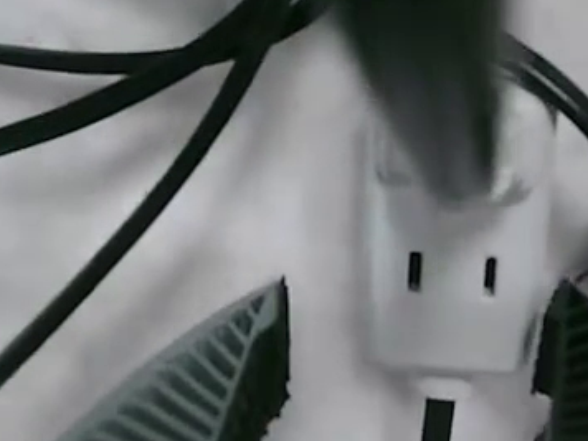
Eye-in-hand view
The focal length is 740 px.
Input: Camera distance of the surface at column 516, row 156, in inches? Answer in a sentence.
Output: From the lens, the surface at column 516, row 156 is about 4.4 in away.
Input: Estimate depth: the surface at column 562, row 164. Use inches. Answer in a sentence.
Output: The surface at column 562, row 164 appears at a camera distance of 5.2 in.
Input: Need depth of the surface at column 248, row 118 from the camera. Use inches. Answer in a sentence.
Output: The surface at column 248, row 118 has a depth from the camera of 5.5 in.
Input: What's the distance to the surface at column 306, row 50 from the camera position, in inches? Answer in a sentence.
Output: The range from the camera to the surface at column 306, row 50 is 5.3 in.
Input: Depth to the surface at column 410, row 265, please. Use inches. Answer in a sentence.
Output: Measured from the camera, the surface at column 410, row 265 is 4.8 in away.
Input: How far off is the surface at column 131, row 246 from whoever took this picture, in inches? Answer in a sentence.
Output: The camera is separated from the surface at column 131, row 246 by 5.7 in.
Input: Measure the surface at column 248, row 118 to the surface at column 410, row 265, straight line. Use inches. Answer in a sentence.
Output: The distance from the surface at column 248, row 118 to the surface at column 410, row 265 is 1.6 in.
Input: Let me know the depth of the surface at column 484, row 332. Use inches. Answer in a sentence.
Output: The surface at column 484, row 332 lies at roughly 4.9 in from the camera.
